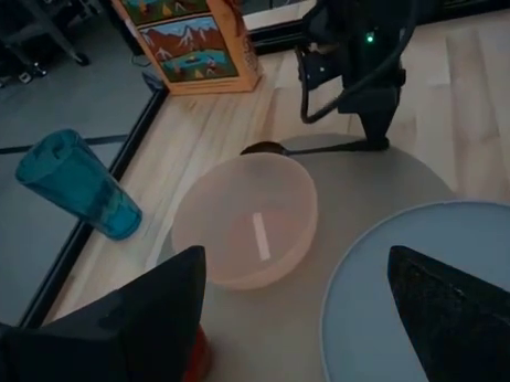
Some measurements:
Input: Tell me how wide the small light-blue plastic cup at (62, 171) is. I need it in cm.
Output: roughly 7.6 cm
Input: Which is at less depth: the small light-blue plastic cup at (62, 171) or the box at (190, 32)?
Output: the small light-blue plastic cup
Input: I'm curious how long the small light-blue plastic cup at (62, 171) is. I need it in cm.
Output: roughly 16.9 cm
